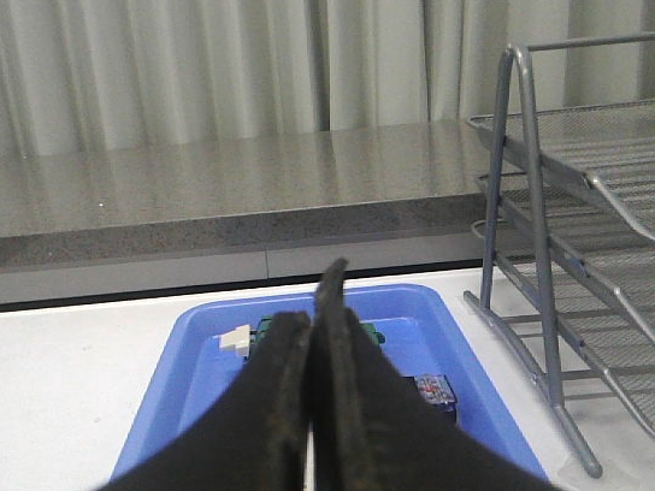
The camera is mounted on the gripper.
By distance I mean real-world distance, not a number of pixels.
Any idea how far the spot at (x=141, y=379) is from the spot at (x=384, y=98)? 84.7 cm
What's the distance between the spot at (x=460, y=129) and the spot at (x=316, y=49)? 33.7 cm
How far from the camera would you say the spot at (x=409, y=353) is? 55.2 cm
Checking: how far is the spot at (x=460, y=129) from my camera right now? 112.6 cm
